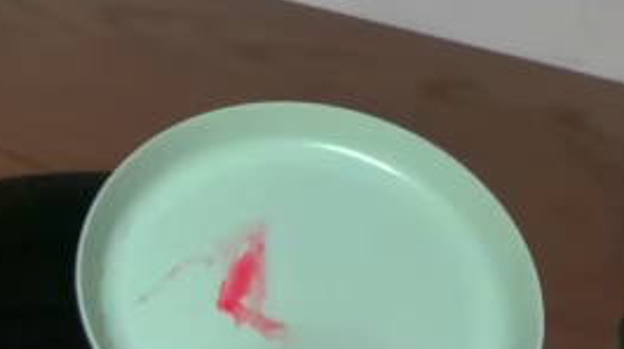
Give me the range from the camera to point <554, 43>. In centimetres, please. -> Approximately 60.0 centimeters
Figure out the depth difference between point <224, 19> and the closer point <240, 174>
In centimetres, please. -> Approximately 20.3 centimeters
Nearer to camera: point <514, 244>, or point <280, 15>? -> Point <514, 244>
How much distance separates the camera from point <29, 216>? In centimetres, please. -> Approximately 33.9 centimeters
